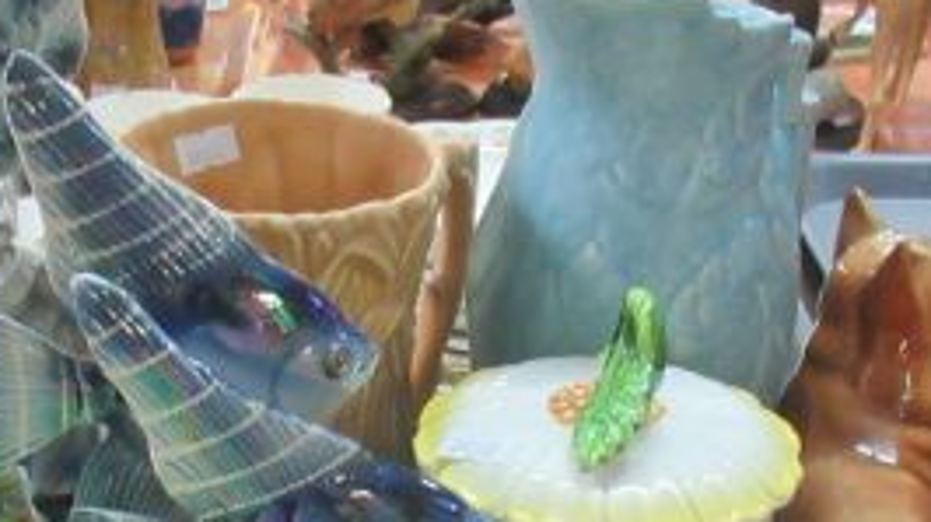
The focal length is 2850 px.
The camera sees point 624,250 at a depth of 926 millimetres.
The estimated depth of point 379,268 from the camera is 901 millimetres.
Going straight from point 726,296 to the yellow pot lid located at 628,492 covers 110 millimetres.
